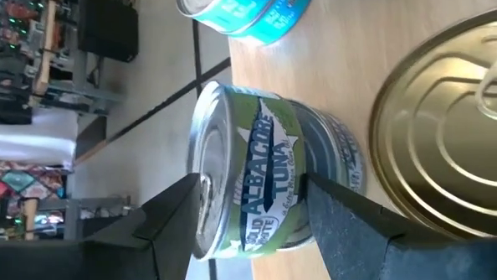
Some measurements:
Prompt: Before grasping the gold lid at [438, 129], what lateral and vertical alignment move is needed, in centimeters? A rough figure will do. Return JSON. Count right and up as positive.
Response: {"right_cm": 8, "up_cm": 2}

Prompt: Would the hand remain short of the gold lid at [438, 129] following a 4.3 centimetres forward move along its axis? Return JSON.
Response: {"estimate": false}

